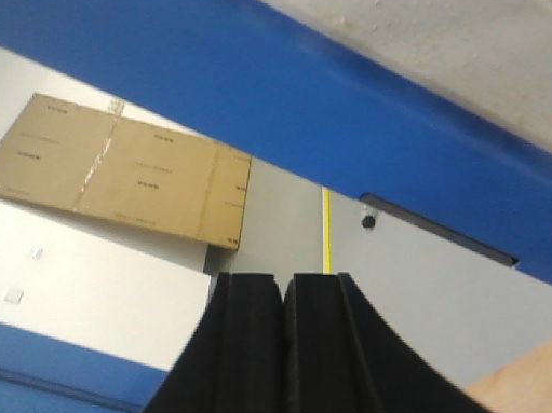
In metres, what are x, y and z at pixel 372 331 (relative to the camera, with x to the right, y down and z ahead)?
(0.016, 0.021, 0.092)

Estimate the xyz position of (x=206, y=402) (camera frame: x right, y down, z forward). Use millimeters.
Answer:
(-10, 28, 78)

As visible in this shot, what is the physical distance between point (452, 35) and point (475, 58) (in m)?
0.01

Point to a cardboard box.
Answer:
[120,170]

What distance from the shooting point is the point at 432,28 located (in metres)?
0.18

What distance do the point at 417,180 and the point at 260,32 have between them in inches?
3.57

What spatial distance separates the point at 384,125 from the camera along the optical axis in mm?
197

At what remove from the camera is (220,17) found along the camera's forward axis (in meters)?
0.17

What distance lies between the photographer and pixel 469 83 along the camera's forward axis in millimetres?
195

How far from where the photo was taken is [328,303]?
0.333ft

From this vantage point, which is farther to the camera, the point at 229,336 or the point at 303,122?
the point at 303,122

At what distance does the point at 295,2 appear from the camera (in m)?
0.17

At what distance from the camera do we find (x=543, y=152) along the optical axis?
0.22m

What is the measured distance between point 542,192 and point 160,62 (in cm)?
15.9

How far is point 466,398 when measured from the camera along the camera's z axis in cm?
8.2

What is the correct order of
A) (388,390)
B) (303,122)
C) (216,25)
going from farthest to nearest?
(303,122) > (216,25) > (388,390)

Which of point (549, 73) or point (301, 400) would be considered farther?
point (549, 73)

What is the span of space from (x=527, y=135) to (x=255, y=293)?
0.510 feet
